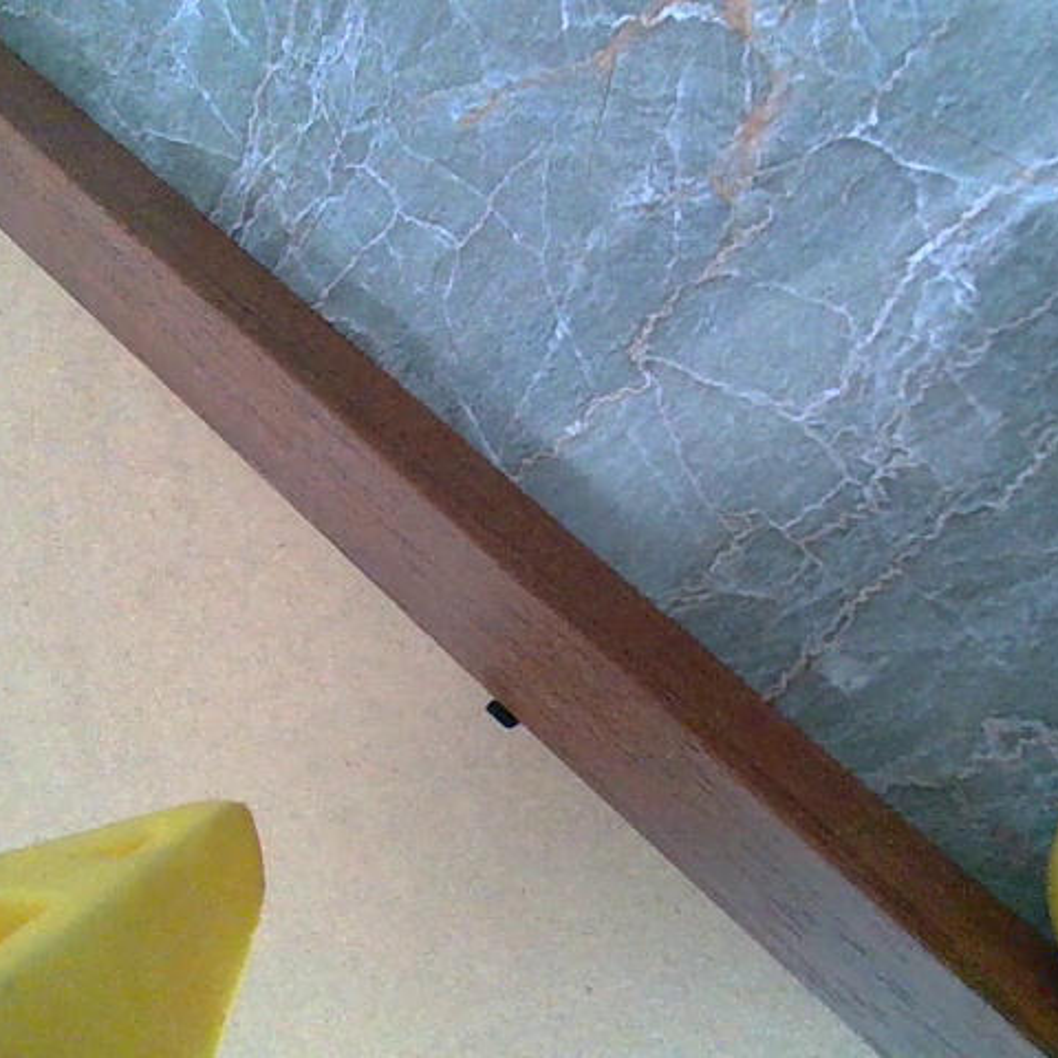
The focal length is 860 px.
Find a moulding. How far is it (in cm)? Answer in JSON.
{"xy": [492, 598], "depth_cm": 10.0}
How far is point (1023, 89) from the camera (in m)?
0.079
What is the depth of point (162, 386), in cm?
13.8
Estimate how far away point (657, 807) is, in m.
0.100
